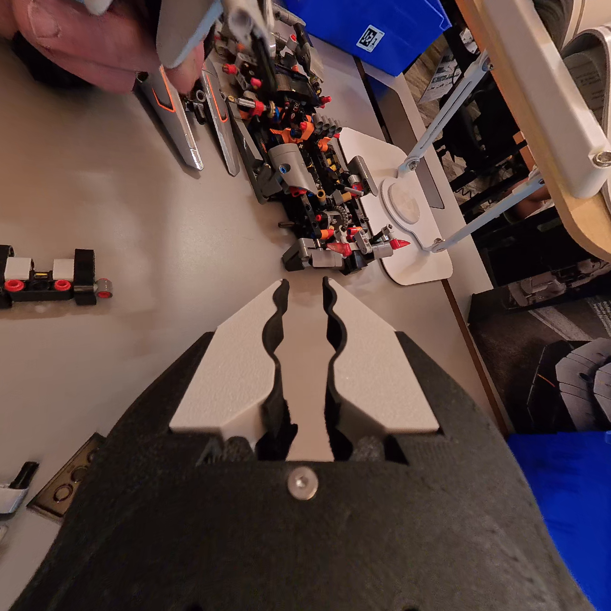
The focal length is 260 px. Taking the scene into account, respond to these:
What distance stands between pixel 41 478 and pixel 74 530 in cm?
10.9

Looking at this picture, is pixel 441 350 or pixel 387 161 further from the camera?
pixel 387 161

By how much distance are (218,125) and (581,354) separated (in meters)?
0.442

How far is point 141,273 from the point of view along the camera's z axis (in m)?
0.161

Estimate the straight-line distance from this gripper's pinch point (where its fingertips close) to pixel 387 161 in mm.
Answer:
325

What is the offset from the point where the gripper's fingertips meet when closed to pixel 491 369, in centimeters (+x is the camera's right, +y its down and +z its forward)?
(26.3, 10.6, 21.1)

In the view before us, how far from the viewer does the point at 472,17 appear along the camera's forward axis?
0.829ft

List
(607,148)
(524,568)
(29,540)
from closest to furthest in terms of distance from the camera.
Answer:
(524,568) < (29,540) < (607,148)

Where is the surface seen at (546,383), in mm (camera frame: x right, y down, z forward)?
(300, 97, 319)

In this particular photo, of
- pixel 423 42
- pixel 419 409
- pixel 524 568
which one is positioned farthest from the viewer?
pixel 423 42

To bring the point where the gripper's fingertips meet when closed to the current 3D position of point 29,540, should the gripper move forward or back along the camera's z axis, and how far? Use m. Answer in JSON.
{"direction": "back", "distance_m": 0.045}

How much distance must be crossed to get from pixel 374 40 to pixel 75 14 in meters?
0.472

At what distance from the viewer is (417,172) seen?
436 mm

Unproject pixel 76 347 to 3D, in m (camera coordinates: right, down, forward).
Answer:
(-0.120, 0.022, 0.134)

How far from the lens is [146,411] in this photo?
66mm

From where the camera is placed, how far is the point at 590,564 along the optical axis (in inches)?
7.14

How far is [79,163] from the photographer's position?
0.160 m

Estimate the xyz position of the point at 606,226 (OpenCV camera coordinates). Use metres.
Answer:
(0.215, -0.057, 0.183)

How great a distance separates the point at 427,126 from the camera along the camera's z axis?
2.461 metres

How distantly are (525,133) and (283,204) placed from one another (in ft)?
0.705

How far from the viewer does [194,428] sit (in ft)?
0.206

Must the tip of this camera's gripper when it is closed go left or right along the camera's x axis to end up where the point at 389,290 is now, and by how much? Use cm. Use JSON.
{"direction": "right", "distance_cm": 9.8}

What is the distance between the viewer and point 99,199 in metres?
0.161

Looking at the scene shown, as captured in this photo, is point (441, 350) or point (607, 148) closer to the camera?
point (607, 148)

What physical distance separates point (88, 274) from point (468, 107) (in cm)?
263.4

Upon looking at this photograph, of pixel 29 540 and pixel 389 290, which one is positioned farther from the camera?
pixel 389 290

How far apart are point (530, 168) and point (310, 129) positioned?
1480mm
